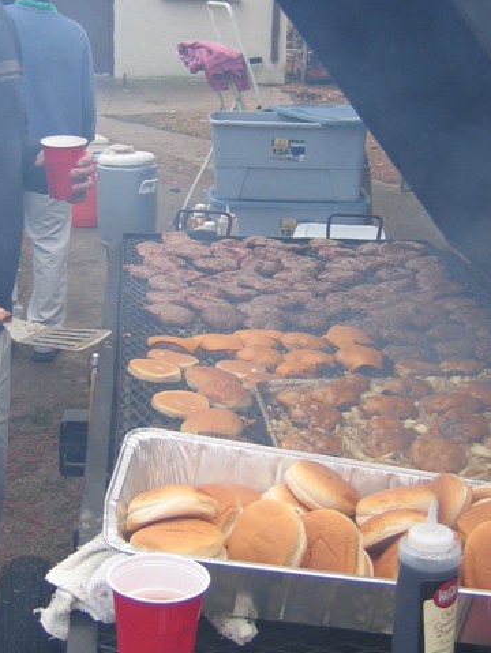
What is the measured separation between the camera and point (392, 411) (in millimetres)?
3142

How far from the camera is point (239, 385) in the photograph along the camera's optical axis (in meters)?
3.22

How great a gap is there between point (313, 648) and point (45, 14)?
514 cm

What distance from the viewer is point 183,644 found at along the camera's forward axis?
156cm

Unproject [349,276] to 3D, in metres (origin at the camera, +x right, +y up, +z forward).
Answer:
(0.53, 0.26, 4.51)

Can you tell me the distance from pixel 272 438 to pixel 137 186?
17.3 ft

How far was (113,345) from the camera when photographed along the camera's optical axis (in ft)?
11.1

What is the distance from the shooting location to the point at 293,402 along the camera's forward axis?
311 centimetres

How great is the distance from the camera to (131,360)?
334 centimetres

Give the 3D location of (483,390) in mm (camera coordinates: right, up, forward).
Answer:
(866, -233, 3274)

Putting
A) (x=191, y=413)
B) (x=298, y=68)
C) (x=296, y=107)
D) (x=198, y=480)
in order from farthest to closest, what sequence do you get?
1. (x=298, y=68)
2. (x=296, y=107)
3. (x=191, y=413)
4. (x=198, y=480)

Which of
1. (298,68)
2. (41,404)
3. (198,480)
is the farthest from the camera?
(298,68)

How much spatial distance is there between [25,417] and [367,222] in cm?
269

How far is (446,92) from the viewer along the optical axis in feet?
12.4

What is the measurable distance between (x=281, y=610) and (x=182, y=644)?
302mm

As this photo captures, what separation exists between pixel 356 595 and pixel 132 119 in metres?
14.3

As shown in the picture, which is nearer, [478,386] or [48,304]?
[478,386]

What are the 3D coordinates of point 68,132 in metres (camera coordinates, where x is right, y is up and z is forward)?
(-1.20, 1.31, 5.94)

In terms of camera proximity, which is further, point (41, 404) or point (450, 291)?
point (41, 404)

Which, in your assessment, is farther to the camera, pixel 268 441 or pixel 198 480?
pixel 268 441

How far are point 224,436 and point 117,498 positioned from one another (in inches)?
35.0

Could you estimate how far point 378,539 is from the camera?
1966mm

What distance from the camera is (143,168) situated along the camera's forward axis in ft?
25.7
